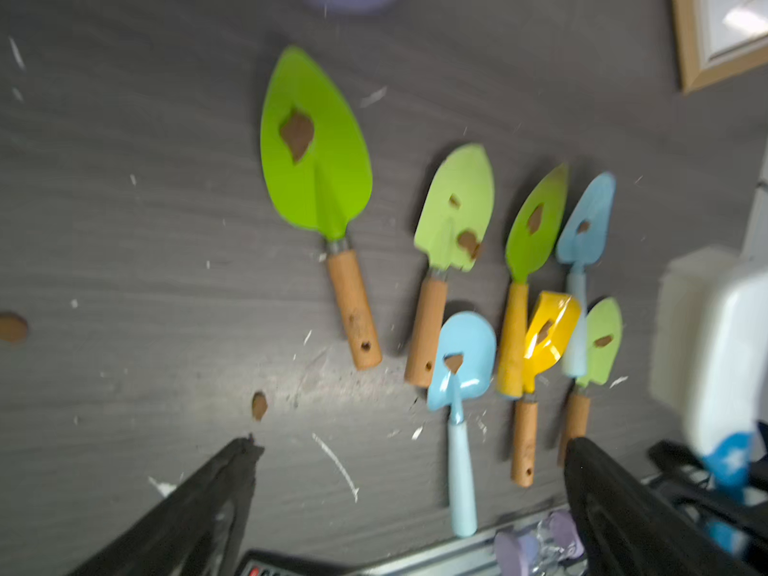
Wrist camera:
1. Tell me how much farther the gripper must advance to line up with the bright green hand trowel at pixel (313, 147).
The bright green hand trowel at pixel (313, 147): 6.5 in.
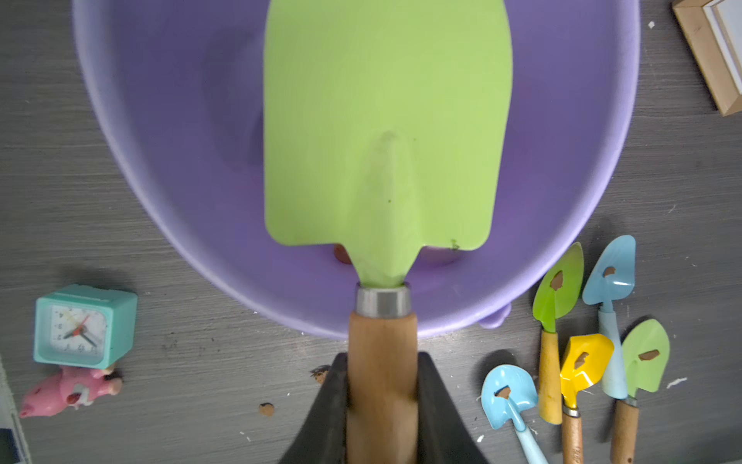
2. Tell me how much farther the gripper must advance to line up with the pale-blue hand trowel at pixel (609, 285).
The pale-blue hand trowel at pixel (609, 285): 7.9 in.
